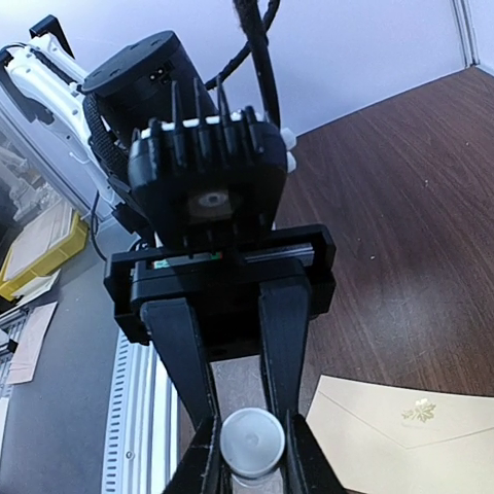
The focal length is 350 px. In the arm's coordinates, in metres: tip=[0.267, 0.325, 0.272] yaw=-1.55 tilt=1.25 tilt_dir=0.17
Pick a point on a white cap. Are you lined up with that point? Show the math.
White cap: pixel (251, 434)
Where the gripper would land, going straight down: (251, 431)
Offset right in the image ≈ 0.005 m
Offset up in the image ≈ -0.004 m
Image right, in the arm's axes = (cos(yaw), sin(yaw)) = (cos(-1.55), sin(-1.55)) = (0.021, -1.000)
Image up, in the arm's axes = (-sin(yaw), cos(yaw)) = (1.000, 0.021)
Move = offset right * image right + offset up * image up = 0.005 * (0.021, -1.000) + (-0.004) * (1.000, 0.021) = (-0.004, -0.005) m
Goal = tip + move = (0.267, 0.325) + (-0.004, -0.005) = (0.263, 0.320) m
Distance to move = sqrt((-0.004)^2 + (-0.005)^2) = 0.006 m
Lined up (within 0.02 m)? 0.006 < 0.02, so yes
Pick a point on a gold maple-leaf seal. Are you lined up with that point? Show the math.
Gold maple-leaf seal: pixel (422, 412)
Where the gripper would land, going straight down: (251, 431)
Offset right in the image ≈ 0.060 m
Offset up in the image ≈ 0.060 m
Image right, in the arm's axes = (cos(yaw), sin(yaw)) = (cos(-1.55), sin(-1.55)) = (0.021, -1.000)
Image up, in the arm's axes = (-sin(yaw), cos(yaw)) = (1.000, 0.021)
Move = offset right * image right + offset up * image up = 0.060 * (0.021, -1.000) + 0.060 * (1.000, 0.021) = (0.061, -0.059) m
Goal = tip + move = (0.267, 0.325) + (0.061, -0.059) = (0.328, 0.266) m
Distance to move = sqrt(0.061^2 + (-0.059)^2) = 0.085 m
Lined up (within 0.02 m)? 0.085 >= 0.02, so no
